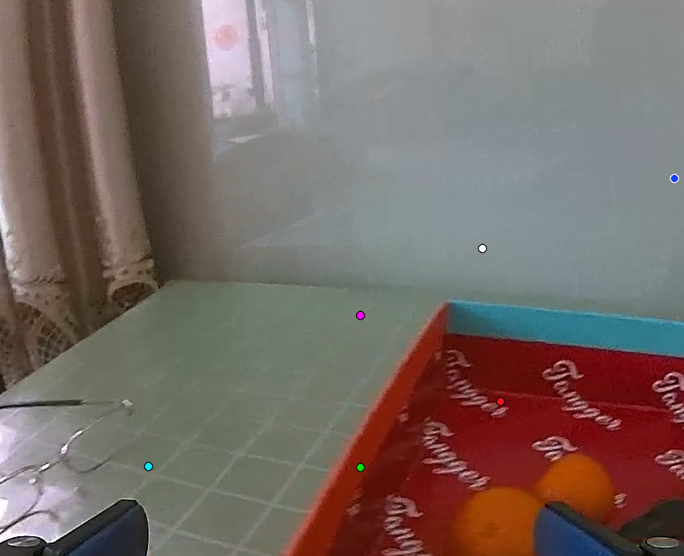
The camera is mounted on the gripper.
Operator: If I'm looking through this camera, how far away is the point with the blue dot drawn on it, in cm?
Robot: 45.6 centimetres.
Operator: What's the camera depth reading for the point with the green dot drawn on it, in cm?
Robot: 22.5 centimetres.
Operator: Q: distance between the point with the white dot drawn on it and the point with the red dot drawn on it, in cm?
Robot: 22.7 centimetres.
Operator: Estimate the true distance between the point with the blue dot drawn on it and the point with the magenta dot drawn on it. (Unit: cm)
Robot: 30.5 centimetres.
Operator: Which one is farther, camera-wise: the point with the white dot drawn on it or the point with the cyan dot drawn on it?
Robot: The point with the white dot drawn on it.
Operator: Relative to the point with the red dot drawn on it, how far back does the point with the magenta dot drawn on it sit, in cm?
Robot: 15.5 centimetres.
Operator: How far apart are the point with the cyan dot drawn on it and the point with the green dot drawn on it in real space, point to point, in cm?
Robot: 14.8 centimetres.
